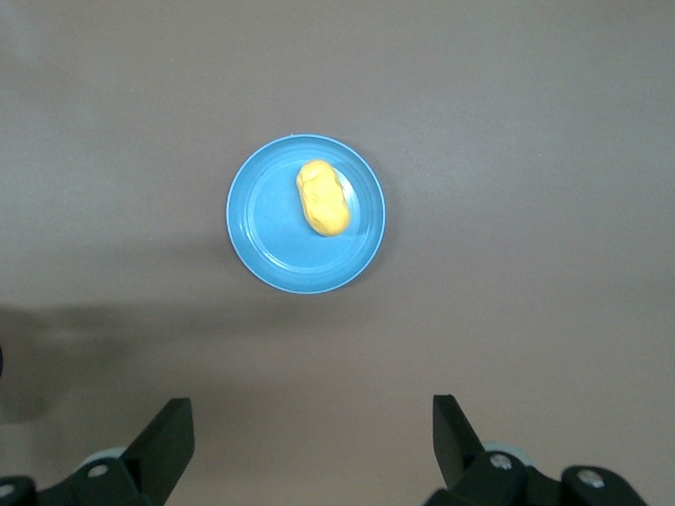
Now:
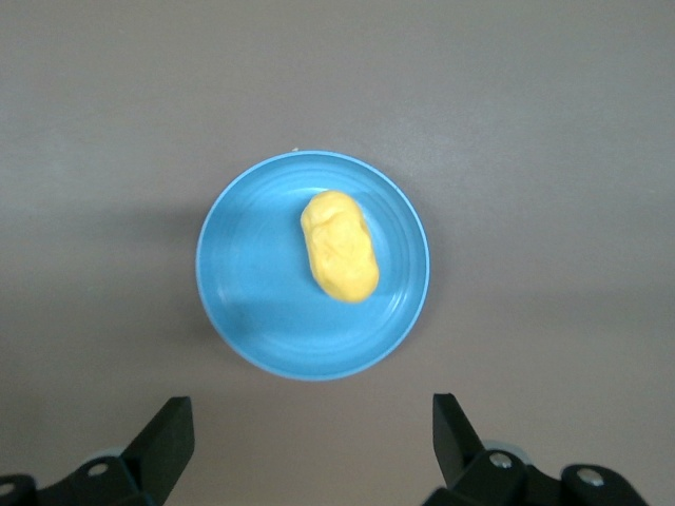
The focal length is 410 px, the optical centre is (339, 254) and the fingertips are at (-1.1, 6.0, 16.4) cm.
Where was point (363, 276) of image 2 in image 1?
[338, 215]
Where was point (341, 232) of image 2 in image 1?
[322, 185]
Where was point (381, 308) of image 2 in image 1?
[354, 243]
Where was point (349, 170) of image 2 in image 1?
[329, 147]
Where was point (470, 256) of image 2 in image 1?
[416, 205]
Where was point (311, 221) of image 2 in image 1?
[302, 179]
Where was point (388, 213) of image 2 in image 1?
[356, 176]
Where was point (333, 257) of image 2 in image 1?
[318, 203]
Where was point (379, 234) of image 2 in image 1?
[351, 191]
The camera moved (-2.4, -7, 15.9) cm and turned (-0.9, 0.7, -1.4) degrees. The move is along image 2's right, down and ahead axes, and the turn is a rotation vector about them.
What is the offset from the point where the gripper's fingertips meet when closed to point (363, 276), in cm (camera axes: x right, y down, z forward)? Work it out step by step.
In image 1: (338, 215)
Lens distortion: small
Corrected for the turn = (338, 215) rotated by (0.9, -0.7, 1.4) degrees = (334, 208)
Shift in y = 208 - 276 = -68 px
Pixels from centre = 208 - 254 = -46 px
Depth = (focal length × move down - pixels from centre × move ahead) / shift = (410 × (-7) - (-46) × 15.9) / (-68) = (-2870 - (-731.4)) / (-68) = -2138.6 / (-68) = 31.4 cm
Right of the camera = (x - centre x) × depth / focal length = (363 - 339) × 31.4 / 410 = 1.8 cm
Down from the camera = (y - centre y) × depth / focal length = (276 - 254) × 31.4 / 410 = 1.7 cm
From the fingertips = (right, down, depth) - fingertips = (1.8, 1.7, 31.4) - (-1.1, 6.0, 16.4) = (2.9, -4.3, 15.0) cm
Between the fingers? no
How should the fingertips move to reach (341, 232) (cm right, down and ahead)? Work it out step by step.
In image 1: (322, 185)
Lens distortion: small
Corrected for the turn = (322, 185) rotated by (0.9, -0.7, 1.4) degrees = (319, 178)
Shift in y = 178 - 232 = -54 px
Pixels from centre = 178 - 254 = -76 px
Depth = (focal length × move down - pixels from centre × move ahead) / shift = (410 × (-7) - (-76) × 15.9) / (-54) = (-2870 - (-1208.4)) / (-54) = -1661.6 / (-54) = 30.8 cm
Right of the camera = (x - centre x) × depth / focal length = (341 - 339) × 30.8 / 410 = 0.2 cm
Down from the camera = (y - centre y) × depth / focal length = (232 - 254) × 30.8 / 410 = -1.7 cm
From the fingertips = (right, down, depth) - fingertips = (0.2, -1.7, 30.8) - (-1.1, 6.0, 16.4) = (1.3, -7.7, 14.4) cm
Between the fingers? no
